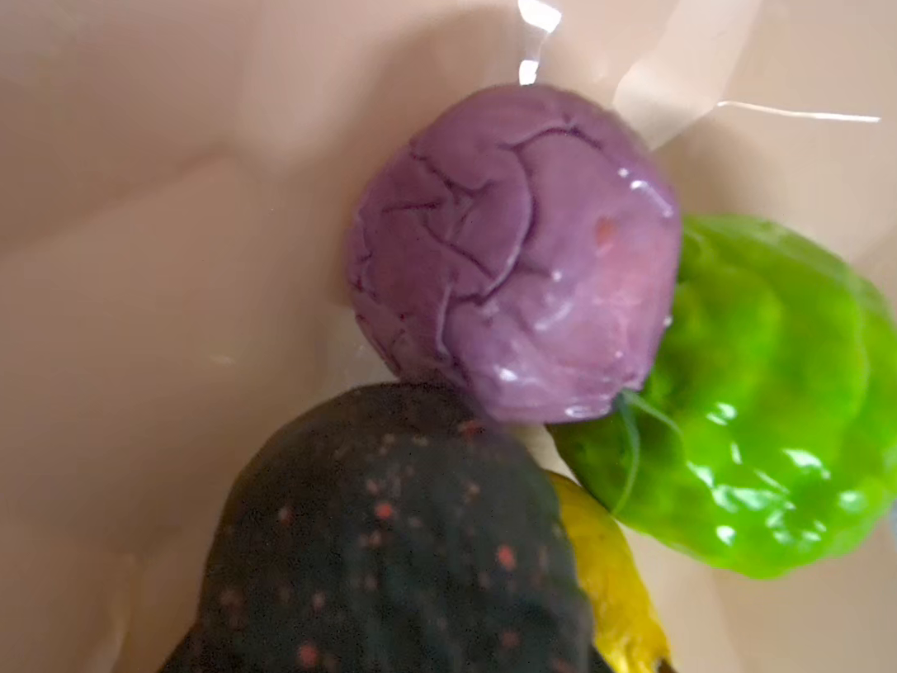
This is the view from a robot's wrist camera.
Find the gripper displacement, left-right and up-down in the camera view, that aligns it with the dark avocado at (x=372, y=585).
0 mm left, 35 mm up.
